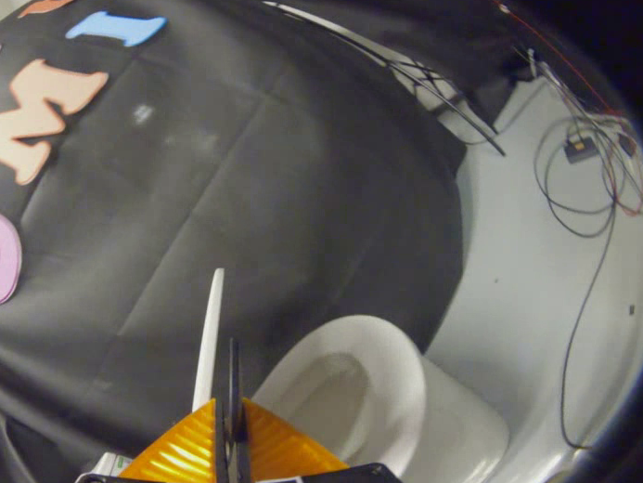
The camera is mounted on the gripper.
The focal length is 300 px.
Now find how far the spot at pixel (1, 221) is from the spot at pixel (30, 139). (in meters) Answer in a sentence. The spot at pixel (30, 139) and the spot at pixel (1, 221) are 0.231m apart.
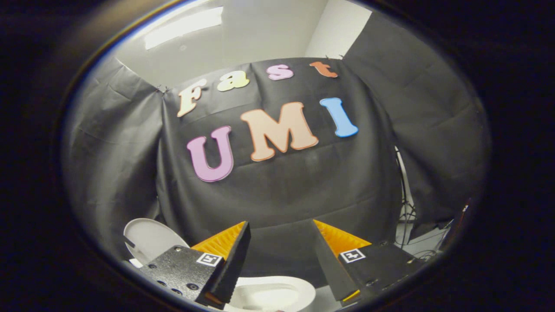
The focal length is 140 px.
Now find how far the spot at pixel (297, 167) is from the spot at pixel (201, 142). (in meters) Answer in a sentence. The spot at pixel (201, 142) and the spot at pixel (297, 167) are 0.530m apart.
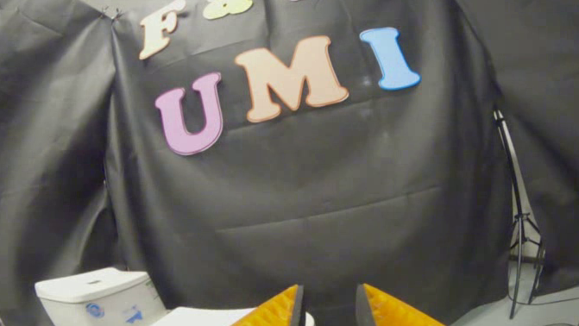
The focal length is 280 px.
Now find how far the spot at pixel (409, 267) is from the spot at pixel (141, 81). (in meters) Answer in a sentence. The spot at pixel (141, 81) and the spot at pixel (409, 267) are 1.298m apart.
